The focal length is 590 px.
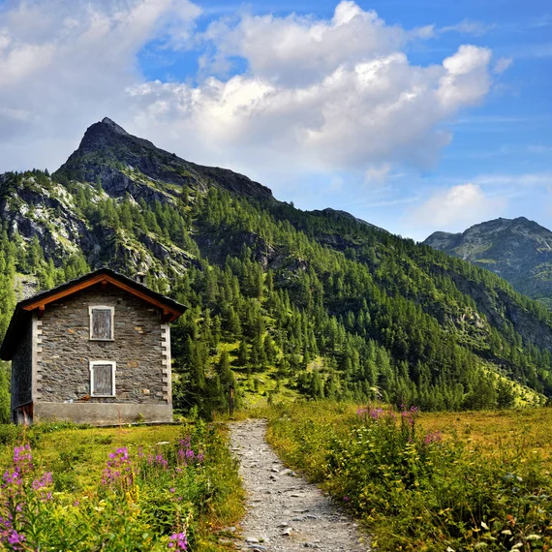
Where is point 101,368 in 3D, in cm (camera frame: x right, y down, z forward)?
(-853, 452, 2889)

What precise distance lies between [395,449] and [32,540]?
24.0 feet

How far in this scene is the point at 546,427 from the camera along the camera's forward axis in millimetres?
20865

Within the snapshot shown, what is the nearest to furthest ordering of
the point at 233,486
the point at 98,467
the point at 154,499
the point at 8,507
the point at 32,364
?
the point at 8,507 → the point at 154,499 → the point at 233,486 → the point at 98,467 → the point at 32,364

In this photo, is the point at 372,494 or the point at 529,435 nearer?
the point at 372,494

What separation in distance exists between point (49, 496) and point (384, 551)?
4266 millimetres

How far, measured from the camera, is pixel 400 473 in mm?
10610

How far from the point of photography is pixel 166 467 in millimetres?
12118

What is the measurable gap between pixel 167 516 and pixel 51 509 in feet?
5.09

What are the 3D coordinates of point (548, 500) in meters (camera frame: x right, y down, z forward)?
(3.30, 2.72, 7.19)

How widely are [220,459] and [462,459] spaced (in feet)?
19.9

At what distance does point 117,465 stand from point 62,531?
3111 mm

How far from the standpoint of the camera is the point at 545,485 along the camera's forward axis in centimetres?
762

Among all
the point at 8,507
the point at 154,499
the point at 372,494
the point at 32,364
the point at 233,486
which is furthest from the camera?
the point at 32,364

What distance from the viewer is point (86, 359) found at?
28.9m

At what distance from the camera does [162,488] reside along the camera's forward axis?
29.3 feet

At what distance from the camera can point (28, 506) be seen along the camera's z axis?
6471 mm

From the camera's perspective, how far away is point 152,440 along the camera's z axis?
2147cm

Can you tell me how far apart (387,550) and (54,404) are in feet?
77.9

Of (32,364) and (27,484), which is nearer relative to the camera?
(27,484)

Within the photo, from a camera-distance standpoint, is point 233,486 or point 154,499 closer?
point 154,499

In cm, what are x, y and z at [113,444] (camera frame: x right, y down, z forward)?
(-570, 590, 2078)

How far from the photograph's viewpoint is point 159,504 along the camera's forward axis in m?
8.18
